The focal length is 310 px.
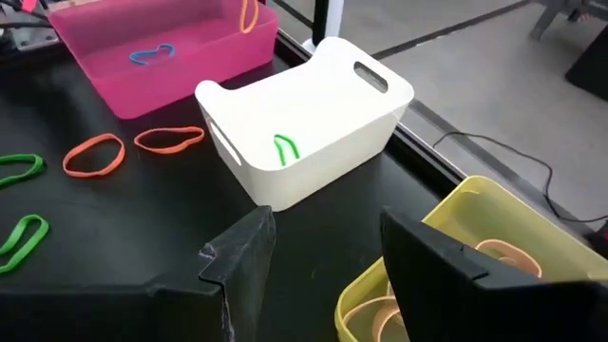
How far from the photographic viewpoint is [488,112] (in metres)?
1.730

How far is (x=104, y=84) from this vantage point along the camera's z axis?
0.332 meters

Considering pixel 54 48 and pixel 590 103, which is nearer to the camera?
pixel 54 48

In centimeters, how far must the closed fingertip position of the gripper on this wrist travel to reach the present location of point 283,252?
19.0

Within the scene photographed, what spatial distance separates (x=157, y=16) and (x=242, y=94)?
27.0 centimetres

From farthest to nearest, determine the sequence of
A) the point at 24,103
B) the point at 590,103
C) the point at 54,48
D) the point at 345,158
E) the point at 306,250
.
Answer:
the point at 590,103 → the point at 54,48 → the point at 24,103 → the point at 345,158 → the point at 306,250

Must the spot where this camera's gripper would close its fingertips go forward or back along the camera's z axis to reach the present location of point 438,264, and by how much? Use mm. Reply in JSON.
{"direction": "back", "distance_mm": 39}

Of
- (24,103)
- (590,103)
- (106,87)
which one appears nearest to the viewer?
(106,87)

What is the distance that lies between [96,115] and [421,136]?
148.6 centimetres

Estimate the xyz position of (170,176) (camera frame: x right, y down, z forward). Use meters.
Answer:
(-0.143, 0.008, 0.333)

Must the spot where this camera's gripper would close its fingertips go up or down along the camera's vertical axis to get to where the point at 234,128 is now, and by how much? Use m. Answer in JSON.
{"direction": "up", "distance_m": 0.064}

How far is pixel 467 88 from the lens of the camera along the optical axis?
1.862 meters

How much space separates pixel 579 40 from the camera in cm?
229.0

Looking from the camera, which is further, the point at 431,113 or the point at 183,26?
the point at 431,113

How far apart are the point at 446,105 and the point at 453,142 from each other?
28.7cm

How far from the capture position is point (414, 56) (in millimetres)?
2053

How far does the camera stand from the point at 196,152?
35.5 cm

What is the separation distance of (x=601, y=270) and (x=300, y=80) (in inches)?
12.79

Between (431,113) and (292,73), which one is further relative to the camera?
(431,113)

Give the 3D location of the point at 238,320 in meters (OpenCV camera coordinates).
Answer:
(-0.014, 0.033, 0.066)

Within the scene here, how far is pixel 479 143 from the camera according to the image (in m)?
1.569

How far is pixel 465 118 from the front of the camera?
1.692m

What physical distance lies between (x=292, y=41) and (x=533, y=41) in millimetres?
2597

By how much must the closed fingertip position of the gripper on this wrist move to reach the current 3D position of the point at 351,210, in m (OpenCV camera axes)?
(0.039, 0.024, 0.210)

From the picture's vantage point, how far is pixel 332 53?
0.376 meters

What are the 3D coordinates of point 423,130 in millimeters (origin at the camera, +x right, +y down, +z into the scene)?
(629, -199, 1609)

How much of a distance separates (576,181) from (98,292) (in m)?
1.926
